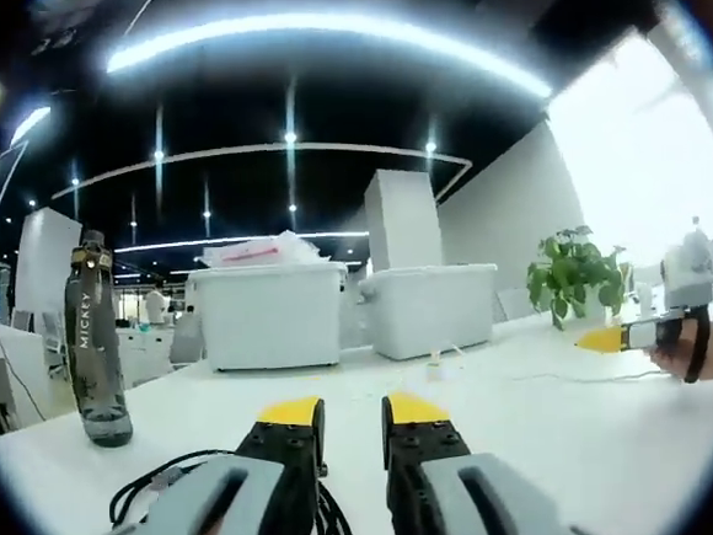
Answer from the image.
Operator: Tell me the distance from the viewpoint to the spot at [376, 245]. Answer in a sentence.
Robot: The spot at [376, 245] appears at a camera distance of 3409 millimeters.
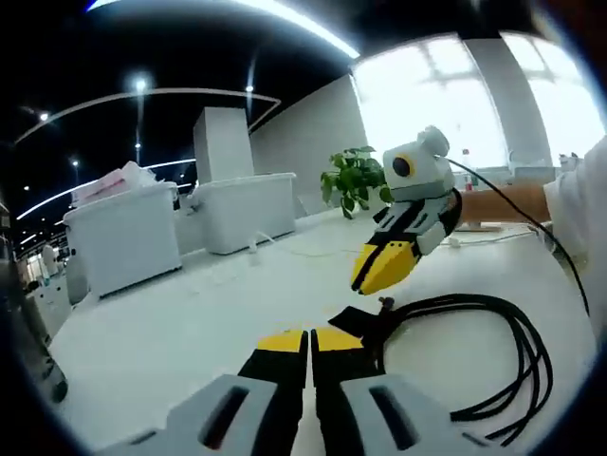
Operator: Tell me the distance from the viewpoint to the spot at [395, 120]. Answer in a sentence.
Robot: The spot at [395, 120] appears at a camera distance of 2065 millimeters.
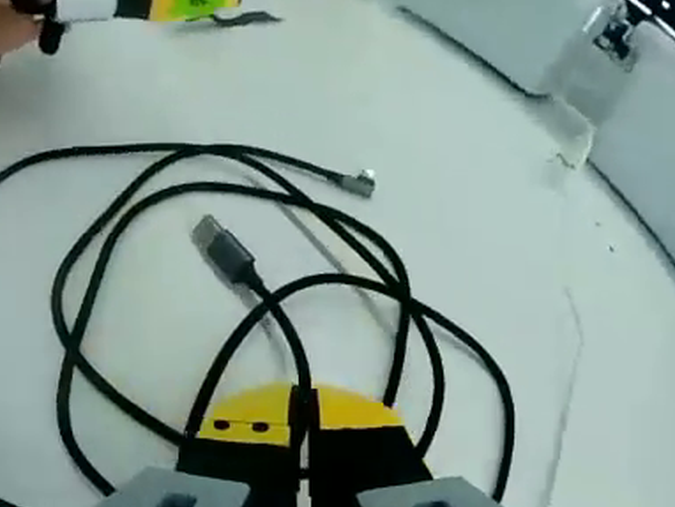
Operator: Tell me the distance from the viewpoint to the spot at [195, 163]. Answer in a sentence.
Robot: The spot at [195, 163] appears at a camera distance of 192 millimeters.
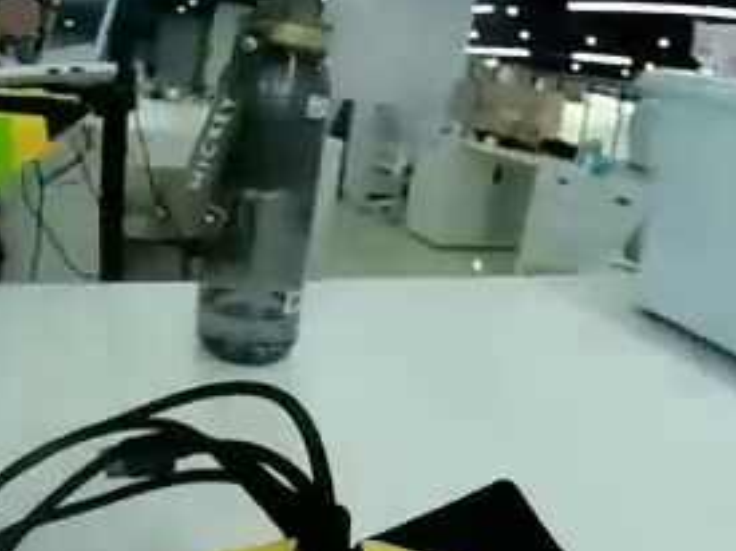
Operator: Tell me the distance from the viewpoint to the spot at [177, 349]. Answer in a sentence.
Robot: The spot at [177, 349] appears at a camera distance of 371 millimeters.
